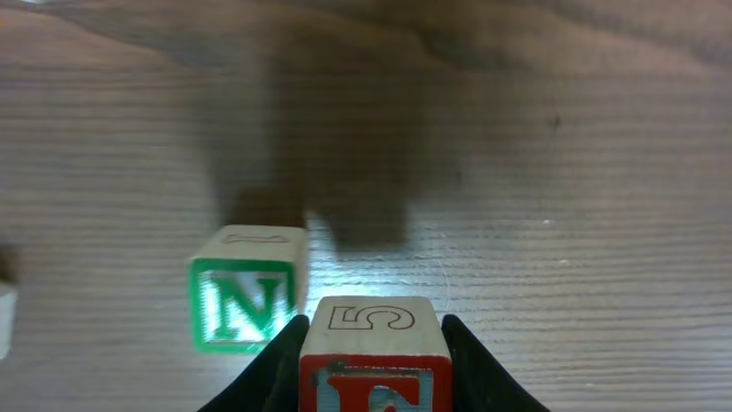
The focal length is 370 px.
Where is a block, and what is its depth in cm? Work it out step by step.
Location: (374, 354)
Edge pixels: (300, 354), (448, 354)
Size in pixels = 448 - 300 = 148 px
Physical size ~ 2.9 cm
Distance = focal length * physical size / size in pixels = 370 * 2.9 / 148 = 7.2 cm
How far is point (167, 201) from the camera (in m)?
0.125
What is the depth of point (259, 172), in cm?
12.5
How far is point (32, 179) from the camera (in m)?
0.120
